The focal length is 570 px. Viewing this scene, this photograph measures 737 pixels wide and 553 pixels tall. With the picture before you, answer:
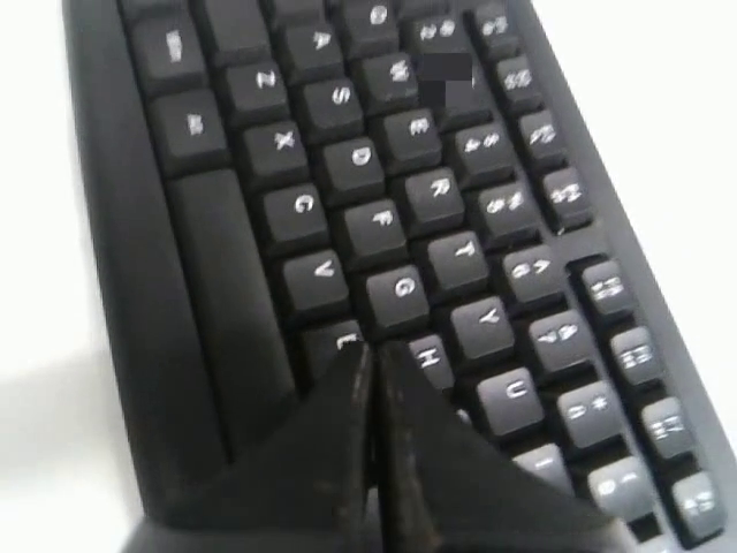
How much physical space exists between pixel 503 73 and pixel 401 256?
0.219ft

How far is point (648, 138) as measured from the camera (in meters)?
0.199

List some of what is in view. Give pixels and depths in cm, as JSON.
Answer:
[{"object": "keyboard", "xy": [359, 156], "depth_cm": 15.5}]

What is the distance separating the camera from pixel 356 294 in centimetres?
14.5

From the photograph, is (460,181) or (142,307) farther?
(460,181)

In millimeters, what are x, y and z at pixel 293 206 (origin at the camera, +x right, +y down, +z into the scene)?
(-19, -12, 148)

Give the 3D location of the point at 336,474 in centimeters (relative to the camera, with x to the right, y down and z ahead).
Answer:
(-0.4, 2.6, 6.6)

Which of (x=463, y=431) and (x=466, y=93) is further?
(x=466, y=93)

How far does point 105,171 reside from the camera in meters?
0.148

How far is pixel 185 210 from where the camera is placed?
0.474 feet

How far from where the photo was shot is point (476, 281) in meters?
0.150

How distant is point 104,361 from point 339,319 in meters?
0.062

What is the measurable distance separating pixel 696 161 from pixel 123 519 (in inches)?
8.16

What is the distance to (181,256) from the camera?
0.471 ft

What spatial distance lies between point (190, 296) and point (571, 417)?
10.0 cm

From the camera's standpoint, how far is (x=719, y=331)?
182 millimetres

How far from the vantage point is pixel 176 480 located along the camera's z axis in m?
0.130

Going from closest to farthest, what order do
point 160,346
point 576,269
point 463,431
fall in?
point 463,431
point 160,346
point 576,269
